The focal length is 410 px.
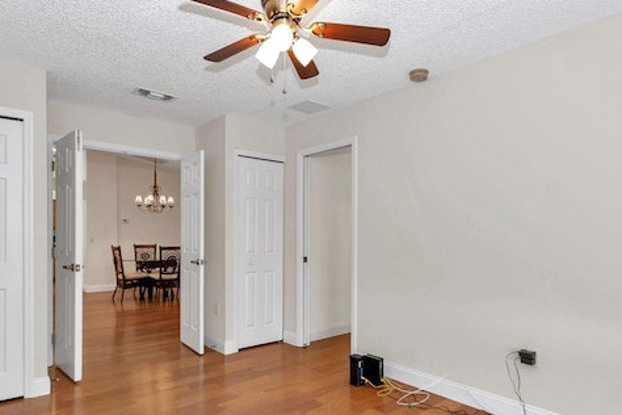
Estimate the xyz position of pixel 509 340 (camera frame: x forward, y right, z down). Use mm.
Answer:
(2750, 1388, 933)

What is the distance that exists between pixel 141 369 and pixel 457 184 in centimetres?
328

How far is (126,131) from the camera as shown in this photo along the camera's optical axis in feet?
14.5

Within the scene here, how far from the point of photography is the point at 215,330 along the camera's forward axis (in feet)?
14.6

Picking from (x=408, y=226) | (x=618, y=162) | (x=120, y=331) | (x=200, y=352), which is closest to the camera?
(x=618, y=162)

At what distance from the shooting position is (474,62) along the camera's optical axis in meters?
3.07

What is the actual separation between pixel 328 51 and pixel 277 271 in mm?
2642

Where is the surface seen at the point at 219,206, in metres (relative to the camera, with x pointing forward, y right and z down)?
(4.47, -0.99, 0.01)

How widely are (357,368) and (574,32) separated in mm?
2861

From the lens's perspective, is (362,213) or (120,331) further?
(120,331)

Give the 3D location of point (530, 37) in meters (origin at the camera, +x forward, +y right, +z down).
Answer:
(2.70, 1.44, -1.10)

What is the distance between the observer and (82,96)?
12.8 ft

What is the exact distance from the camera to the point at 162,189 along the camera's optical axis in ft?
32.5

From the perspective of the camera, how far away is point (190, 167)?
457 centimetres

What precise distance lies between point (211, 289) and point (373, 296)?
1892 millimetres

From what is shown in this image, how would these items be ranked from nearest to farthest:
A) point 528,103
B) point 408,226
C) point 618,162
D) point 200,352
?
point 618,162 → point 528,103 → point 408,226 → point 200,352

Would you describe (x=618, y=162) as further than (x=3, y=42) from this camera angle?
No

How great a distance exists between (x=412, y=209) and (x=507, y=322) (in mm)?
1147

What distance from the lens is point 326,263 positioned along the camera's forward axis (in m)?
4.85

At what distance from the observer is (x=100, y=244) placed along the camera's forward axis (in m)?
8.84

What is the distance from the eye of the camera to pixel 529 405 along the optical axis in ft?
8.56

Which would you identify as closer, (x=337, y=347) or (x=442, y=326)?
(x=442, y=326)

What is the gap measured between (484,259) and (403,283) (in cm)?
77
